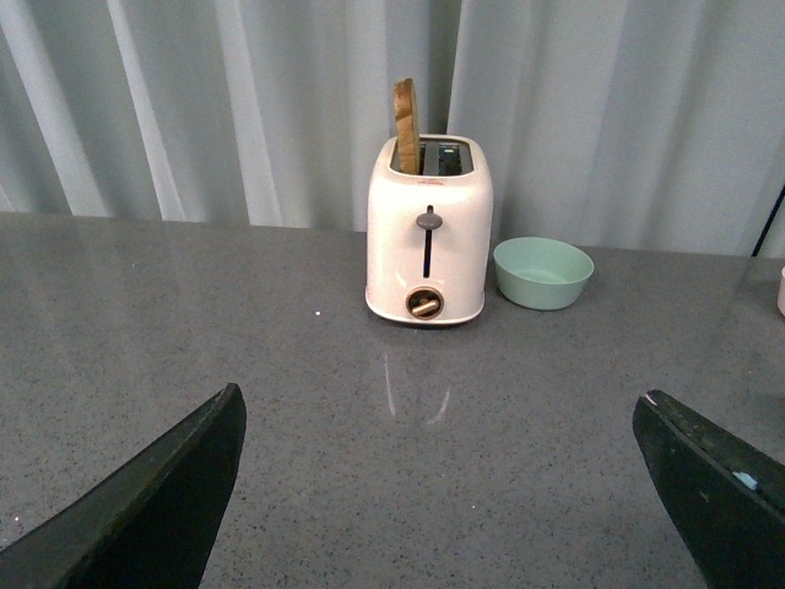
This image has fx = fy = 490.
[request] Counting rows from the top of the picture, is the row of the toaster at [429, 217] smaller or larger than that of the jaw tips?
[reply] Smaller
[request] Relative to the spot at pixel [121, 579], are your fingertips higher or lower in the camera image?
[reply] Higher
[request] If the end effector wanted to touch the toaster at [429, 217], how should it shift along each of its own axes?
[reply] 0.026 metres right; 0.087 metres down; 0.345 metres forward
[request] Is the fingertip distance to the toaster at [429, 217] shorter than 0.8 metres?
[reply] Yes
